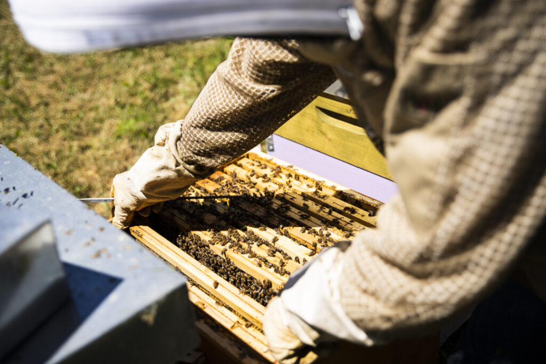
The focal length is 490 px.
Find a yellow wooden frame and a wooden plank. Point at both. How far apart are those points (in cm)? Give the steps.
Yellow wooden frame: pixel (335, 134), depth: about 112.2 cm
Wooden plank: pixel (326, 202), depth: about 107.5 cm
Gap across the image: about 15.6 cm
Depth gap = 112.2 - 107.5 = 4.7 cm
Total distance = sqrt(gap across the image^2 + depth gap^2) = sqrt(15.6^2 + 4.7^2) = 16.3 cm
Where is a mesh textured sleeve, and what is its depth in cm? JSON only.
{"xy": [248, 100], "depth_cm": 76.7}
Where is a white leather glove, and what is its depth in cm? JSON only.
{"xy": [151, 178], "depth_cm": 90.3}
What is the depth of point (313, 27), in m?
0.53
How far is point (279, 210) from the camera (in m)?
1.06
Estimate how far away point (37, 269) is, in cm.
51.8
